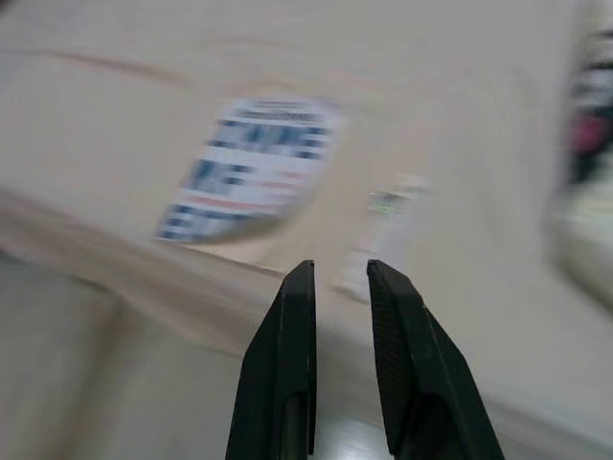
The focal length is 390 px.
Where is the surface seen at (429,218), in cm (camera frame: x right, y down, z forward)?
(7.5, -0.5, 24.0)

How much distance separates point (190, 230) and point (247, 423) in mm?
194

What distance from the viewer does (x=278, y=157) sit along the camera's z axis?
0.26 metres

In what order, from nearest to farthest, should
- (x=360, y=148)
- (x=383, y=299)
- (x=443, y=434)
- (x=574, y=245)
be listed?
(x=443, y=434) < (x=383, y=299) < (x=574, y=245) < (x=360, y=148)

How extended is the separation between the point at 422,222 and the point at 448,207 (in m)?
0.02

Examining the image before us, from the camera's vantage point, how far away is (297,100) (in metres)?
0.29

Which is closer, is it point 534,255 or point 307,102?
point 534,255

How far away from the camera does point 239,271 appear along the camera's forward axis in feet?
0.75

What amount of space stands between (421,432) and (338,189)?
0.19m

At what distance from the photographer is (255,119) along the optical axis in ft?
0.92

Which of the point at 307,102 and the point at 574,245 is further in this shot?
the point at 307,102

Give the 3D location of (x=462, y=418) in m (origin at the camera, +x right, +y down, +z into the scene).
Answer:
(0.025, 0.031, 0.062)

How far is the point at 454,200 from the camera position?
245 mm

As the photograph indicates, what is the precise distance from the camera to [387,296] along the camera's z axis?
0.09 meters

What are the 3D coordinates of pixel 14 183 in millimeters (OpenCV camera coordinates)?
(-220, -33, 286)

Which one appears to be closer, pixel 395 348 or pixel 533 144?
pixel 395 348

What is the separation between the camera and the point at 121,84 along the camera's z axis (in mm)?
327

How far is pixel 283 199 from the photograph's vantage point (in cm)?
23.9

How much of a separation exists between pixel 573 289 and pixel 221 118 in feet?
0.83

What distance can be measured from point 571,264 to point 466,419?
0.655ft

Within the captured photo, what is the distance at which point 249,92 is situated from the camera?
303 millimetres

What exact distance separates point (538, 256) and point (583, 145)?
88mm

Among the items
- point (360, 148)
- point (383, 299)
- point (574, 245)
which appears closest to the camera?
point (383, 299)
